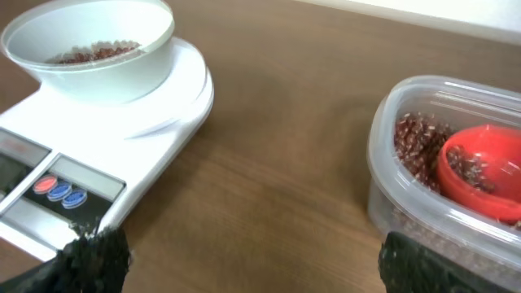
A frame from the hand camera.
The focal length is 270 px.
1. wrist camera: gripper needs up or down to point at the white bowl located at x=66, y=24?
up
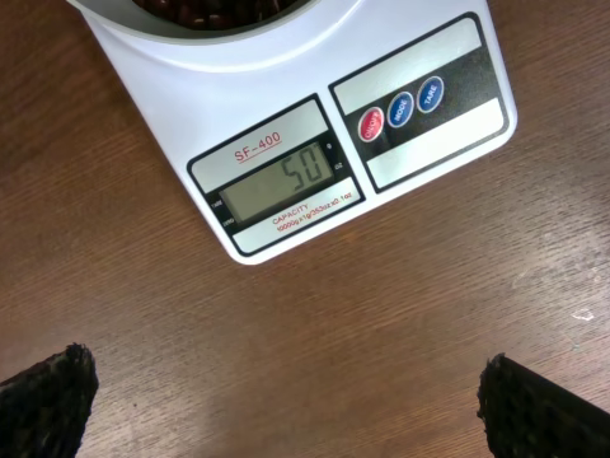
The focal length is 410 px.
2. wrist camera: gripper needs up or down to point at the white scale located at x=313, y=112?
up
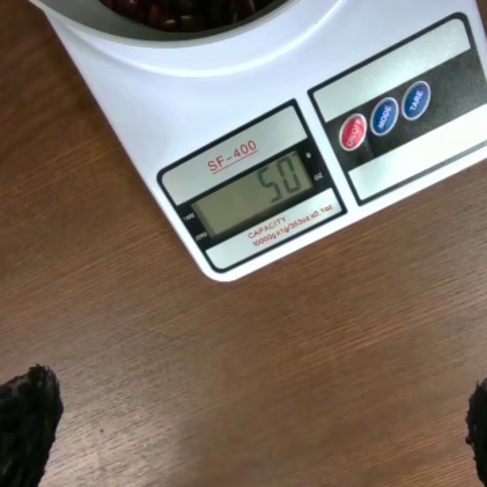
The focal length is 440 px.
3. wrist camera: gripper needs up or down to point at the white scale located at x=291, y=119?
up
